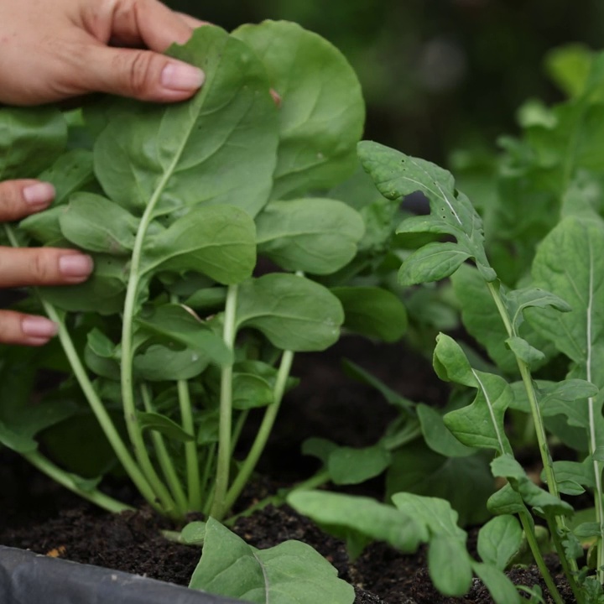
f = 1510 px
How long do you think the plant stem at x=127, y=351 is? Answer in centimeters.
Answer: I'd guess 15.4 cm.
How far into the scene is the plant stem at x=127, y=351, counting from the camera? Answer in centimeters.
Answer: 70.3 cm, roughly.
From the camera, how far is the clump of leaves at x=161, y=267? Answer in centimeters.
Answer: The depth is 71.3 cm.
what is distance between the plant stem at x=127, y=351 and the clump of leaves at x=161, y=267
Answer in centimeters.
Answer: It's about 4.3 cm.
